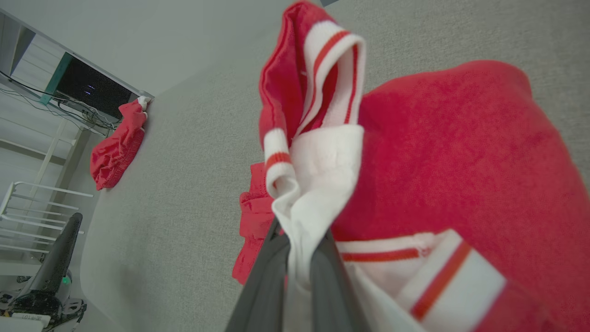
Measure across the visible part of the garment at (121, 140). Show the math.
Actual size ≈ 23.4 cm
Edge pixels: (95, 182), (148, 97)
Size in pixels = √((148 - 95)² + (182 - 97)²) = 100 px
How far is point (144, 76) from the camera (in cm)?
94.9
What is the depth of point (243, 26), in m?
0.67
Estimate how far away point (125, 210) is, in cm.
40.0
